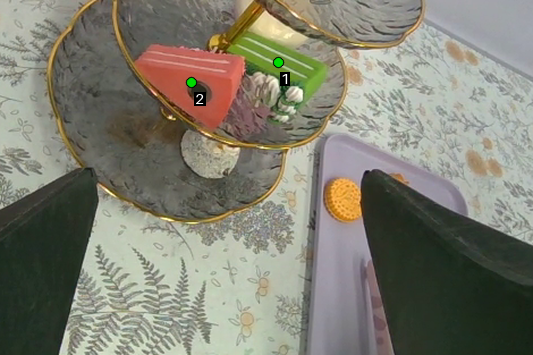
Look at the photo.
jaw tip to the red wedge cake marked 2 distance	18.2 cm
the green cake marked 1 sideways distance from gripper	right 3.2 cm
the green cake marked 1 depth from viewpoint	36.1 cm
